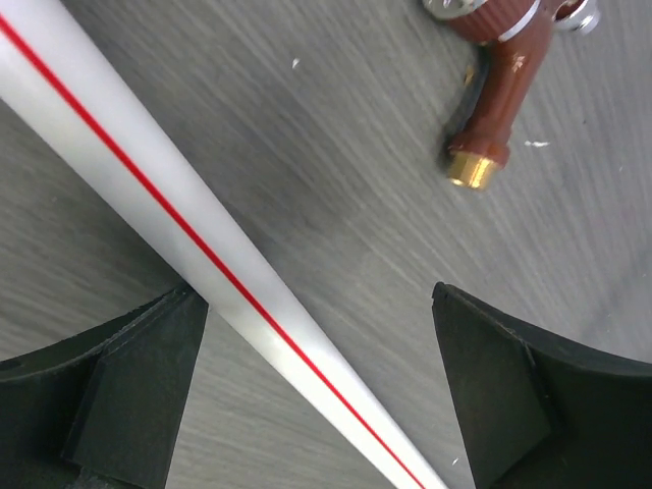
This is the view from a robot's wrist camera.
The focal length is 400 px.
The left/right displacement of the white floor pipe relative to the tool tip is 6 centimeters to the left.
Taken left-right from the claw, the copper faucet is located 8 centimeters to the right.
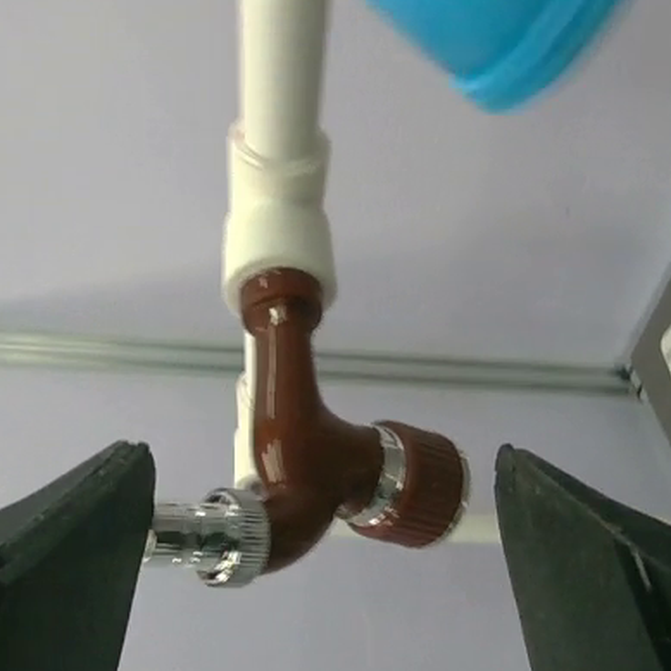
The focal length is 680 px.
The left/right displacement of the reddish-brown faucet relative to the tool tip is 2 centimeters to the right.
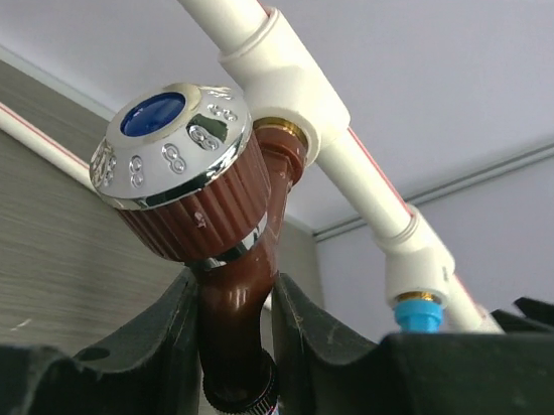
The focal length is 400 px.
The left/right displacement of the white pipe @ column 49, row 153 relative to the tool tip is 24 centimeters to the left.
